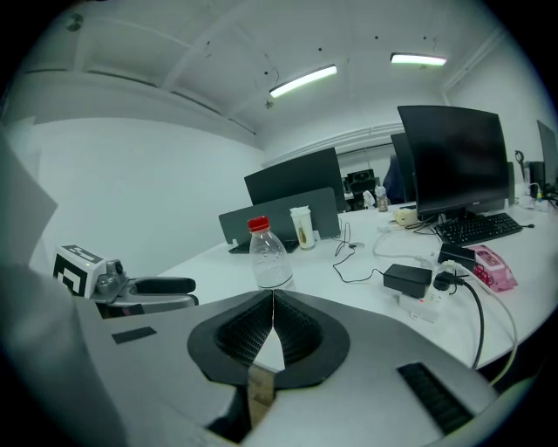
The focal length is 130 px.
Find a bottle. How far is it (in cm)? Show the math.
Position in the image: (268, 254)
Opposite edges: (251, 257), (283, 247)
Apparent span = √((283 − 251)² + (257 − 247)²) = 34 px
Physical span ≈ 5.0 cm
Depth = focal length × physical span / apparent span = 130 × 5.0 / 34 = 19.1 cm
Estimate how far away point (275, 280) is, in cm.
18.1
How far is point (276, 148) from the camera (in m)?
2.967
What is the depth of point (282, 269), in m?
0.185
